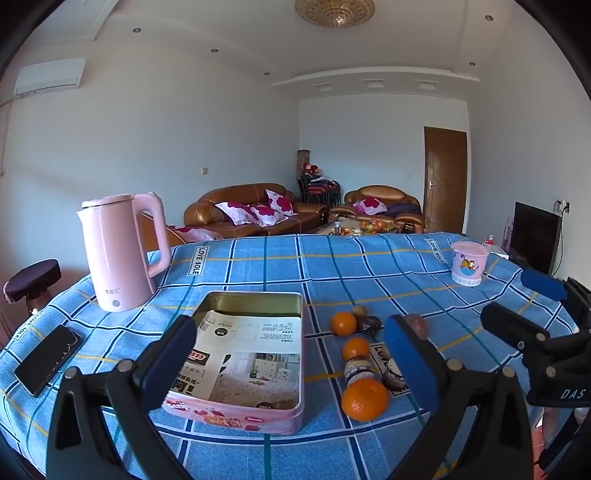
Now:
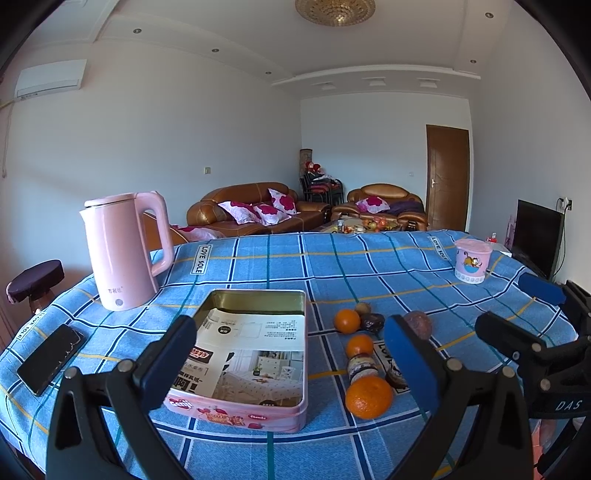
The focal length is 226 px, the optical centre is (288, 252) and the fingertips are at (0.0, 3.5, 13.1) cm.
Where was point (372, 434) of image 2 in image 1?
[368, 436]
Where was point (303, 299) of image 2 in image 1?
[300, 302]
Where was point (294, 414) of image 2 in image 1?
[291, 417]
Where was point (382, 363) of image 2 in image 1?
[378, 366]
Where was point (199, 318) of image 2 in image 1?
[196, 319]
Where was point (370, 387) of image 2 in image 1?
[366, 390]
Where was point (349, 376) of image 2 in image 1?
[346, 379]
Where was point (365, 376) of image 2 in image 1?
[361, 379]
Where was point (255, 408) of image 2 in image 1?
[252, 410]
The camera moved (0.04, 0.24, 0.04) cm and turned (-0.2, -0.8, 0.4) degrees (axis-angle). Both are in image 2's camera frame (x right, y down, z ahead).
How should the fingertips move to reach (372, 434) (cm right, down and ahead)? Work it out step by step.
In image 1: (368, 436)
Lens distortion: too large to triangulate
Depth by eye ≈ 14.5 cm
Right of the camera ≈ 7.6 cm
Down from the camera ≈ 16.6 cm
Offset = (right, down, depth) - fingertips = (7.6, 16.6, 14.5) - (0.0, 3.5, 13.1) = (7.6, 13.1, 1.4) cm
Between the fingers? no
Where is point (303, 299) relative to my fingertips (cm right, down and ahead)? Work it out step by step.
In image 1: (300, 302)
Lens distortion: small
Without the rotation = (300, 302) rotated by (0.2, 0.8, -0.4) degrees = (304, 301)
Shift in y = 301 - 299 = 2 px, too small to triangulate
Depth by eye ≈ 32.4 cm
Right of the camera ≈ 2.2 cm
Down from the camera ≈ 6.9 cm
Offset = (right, down, depth) - fingertips = (2.2, 6.9, 32.4) - (0.0, 3.5, 13.1) = (2.2, 3.4, 19.3) cm
Between the fingers? no
